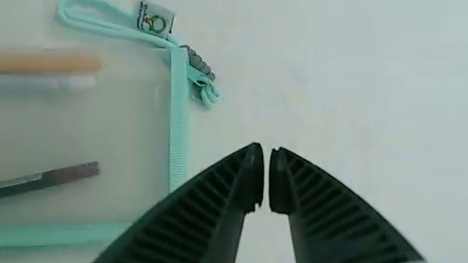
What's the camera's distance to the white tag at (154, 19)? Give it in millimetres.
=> 337
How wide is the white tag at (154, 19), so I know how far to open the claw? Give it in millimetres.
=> 27
